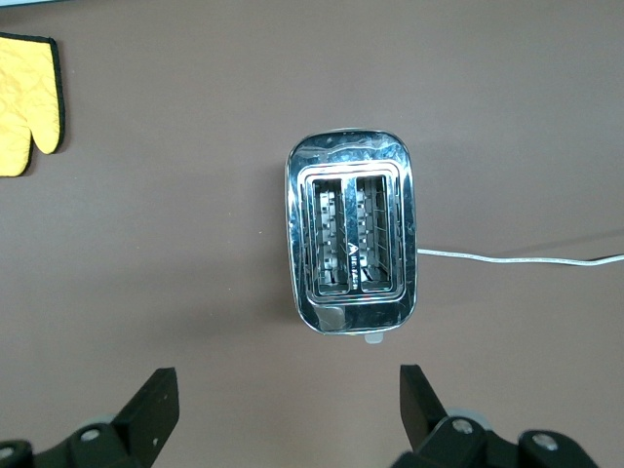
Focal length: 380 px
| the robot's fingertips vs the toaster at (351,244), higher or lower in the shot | lower |
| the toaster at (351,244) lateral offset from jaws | 0.058m to the right |
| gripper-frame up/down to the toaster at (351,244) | 0.015m up |
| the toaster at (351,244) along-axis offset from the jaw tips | 0.296m |
